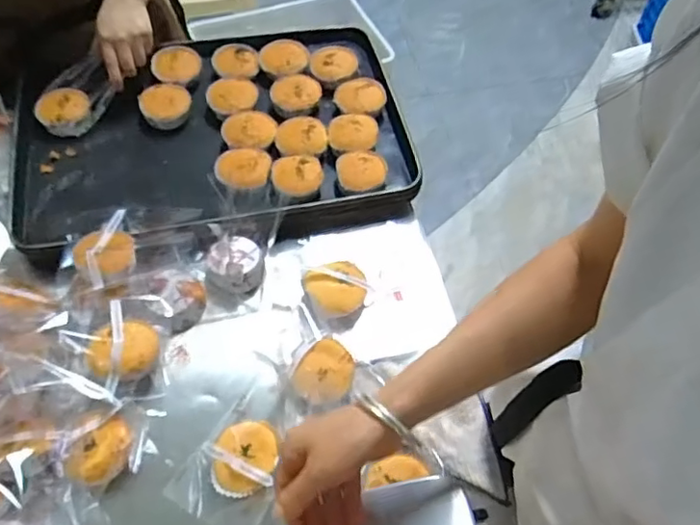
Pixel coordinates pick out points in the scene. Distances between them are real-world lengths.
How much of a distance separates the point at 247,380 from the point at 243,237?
196 millimetres

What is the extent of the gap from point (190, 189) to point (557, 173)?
1.341 metres

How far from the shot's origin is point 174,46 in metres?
0.983

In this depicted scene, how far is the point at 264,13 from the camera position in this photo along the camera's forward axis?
76.91 inches

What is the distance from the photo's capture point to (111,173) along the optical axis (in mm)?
880

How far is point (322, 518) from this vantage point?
49.0cm

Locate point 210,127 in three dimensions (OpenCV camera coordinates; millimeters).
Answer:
(-226, -218, 952)

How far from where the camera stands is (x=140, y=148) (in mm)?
906

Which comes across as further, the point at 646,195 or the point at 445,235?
the point at 445,235

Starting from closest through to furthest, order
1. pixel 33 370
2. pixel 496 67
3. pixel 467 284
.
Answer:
pixel 33 370
pixel 467 284
pixel 496 67

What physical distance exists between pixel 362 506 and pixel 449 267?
1251 millimetres

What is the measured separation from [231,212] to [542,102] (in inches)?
62.77

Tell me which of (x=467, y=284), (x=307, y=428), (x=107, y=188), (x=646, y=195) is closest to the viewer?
(x=646, y=195)

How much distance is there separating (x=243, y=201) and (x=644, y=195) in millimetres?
596

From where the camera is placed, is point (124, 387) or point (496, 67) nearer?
point (124, 387)

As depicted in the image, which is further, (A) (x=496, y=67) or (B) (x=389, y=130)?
(A) (x=496, y=67)

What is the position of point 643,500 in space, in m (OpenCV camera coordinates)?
(0.170, 0.138, 0.328)

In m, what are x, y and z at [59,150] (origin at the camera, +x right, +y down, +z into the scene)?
(-0.446, -0.171, 0.903)

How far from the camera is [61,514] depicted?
624mm

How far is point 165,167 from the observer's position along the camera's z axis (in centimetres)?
90.5

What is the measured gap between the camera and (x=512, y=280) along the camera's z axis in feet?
1.577

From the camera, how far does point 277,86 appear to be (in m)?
0.952

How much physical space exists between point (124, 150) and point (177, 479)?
0.503m
